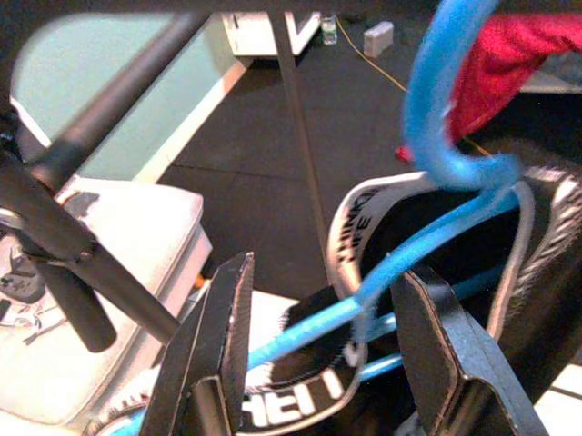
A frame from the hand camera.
Which of the surface at (64, 396) and the surface at (489, 103) is at the greater distance from the camera?
Answer:
the surface at (489, 103)
Can you tell how far the surface at (515, 49) is from the camera? No need to be exact.
Answer:
92cm
Is the surface at (95, 382) nearer the camera than the surface at (538, 41) is? Write 1 for yes and 0 for no.
Answer:
1
how far between the surface at (538, 41) and the surface at (418, 319)
No need to be exact.
Answer:
108cm
What depth does the camera see the surface at (446, 289) at? No need to be exact.
Answer:
9cm
